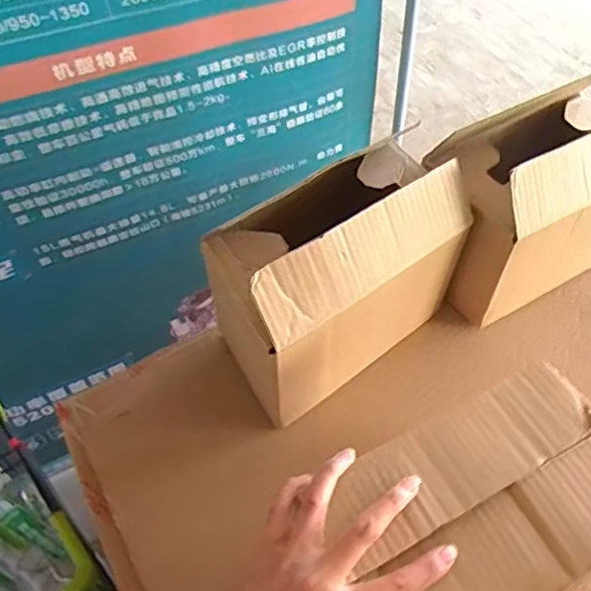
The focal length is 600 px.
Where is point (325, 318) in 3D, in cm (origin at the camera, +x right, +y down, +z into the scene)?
(2.5, 1.8, 48.7)

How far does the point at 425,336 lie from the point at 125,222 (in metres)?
0.477

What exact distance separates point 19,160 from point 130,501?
44.3 cm

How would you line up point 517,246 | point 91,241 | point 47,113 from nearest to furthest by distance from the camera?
point 517,246 < point 47,113 < point 91,241

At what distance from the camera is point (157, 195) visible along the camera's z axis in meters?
0.879

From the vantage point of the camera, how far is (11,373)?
1.034m

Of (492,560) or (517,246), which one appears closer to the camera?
(492,560)

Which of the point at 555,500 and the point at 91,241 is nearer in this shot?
the point at 555,500

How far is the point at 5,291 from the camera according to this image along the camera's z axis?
0.906 metres

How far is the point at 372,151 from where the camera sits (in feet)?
1.909

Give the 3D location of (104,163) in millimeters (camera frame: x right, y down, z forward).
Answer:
(-249, -175, 804)

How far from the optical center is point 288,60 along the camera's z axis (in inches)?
31.54

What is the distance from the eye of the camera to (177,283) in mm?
1046

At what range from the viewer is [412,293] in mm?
570

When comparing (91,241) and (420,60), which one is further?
(420,60)

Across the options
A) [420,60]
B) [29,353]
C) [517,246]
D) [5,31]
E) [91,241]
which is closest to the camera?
[517,246]

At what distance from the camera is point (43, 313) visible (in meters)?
0.975

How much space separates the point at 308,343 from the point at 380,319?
0.105m

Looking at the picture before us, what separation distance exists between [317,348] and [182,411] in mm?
170

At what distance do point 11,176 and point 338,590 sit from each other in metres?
0.639

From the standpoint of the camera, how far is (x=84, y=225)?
865mm

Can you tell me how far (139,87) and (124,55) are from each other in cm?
4.4

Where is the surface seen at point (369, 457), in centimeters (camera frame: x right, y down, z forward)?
(5.4, 11.4, 43.1)
